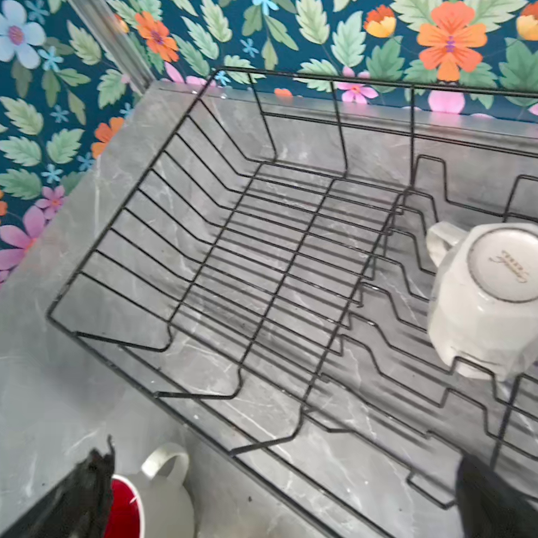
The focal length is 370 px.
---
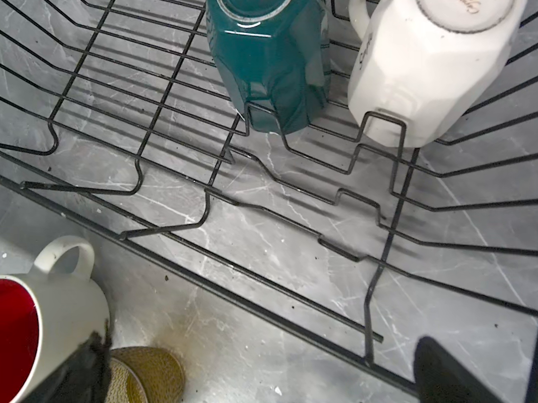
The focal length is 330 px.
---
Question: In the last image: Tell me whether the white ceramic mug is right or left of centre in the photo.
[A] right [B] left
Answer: B

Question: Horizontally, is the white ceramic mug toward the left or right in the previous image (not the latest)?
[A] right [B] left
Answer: A

